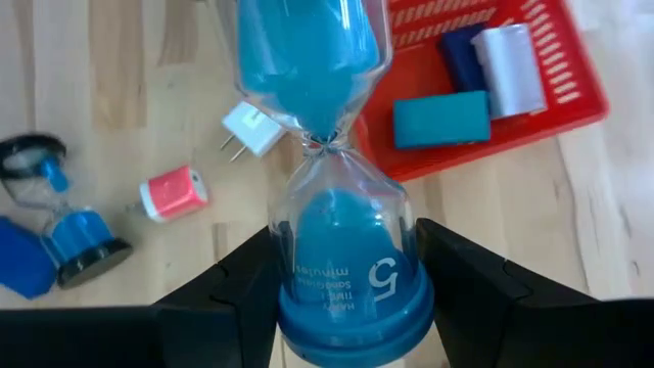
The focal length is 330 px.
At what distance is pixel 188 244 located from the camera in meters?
0.248

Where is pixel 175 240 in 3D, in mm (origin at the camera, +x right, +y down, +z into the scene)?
(-112, 45, 248)

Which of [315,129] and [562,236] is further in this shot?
[562,236]

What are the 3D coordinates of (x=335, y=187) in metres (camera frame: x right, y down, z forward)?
(0.002, 0.002, 0.076)

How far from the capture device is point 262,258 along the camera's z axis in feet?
0.254

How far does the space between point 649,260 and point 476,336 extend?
0.905 feet

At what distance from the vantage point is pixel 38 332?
0.035 meters

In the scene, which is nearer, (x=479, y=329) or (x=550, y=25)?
(x=479, y=329)

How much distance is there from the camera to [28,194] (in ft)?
0.823

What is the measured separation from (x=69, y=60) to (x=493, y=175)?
0.344 metres

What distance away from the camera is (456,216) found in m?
0.251

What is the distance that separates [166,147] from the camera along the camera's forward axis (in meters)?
0.256

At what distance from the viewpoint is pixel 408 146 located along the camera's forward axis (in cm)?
23.7

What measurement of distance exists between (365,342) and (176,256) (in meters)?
0.212

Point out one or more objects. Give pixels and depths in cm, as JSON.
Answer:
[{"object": "blue sand timer", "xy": [322, 123], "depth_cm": 7.4}, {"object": "teal block", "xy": [441, 119], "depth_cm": 22.9}]

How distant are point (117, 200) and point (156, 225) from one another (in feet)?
0.120

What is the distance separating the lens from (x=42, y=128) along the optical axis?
0.257m

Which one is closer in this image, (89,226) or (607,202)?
(89,226)
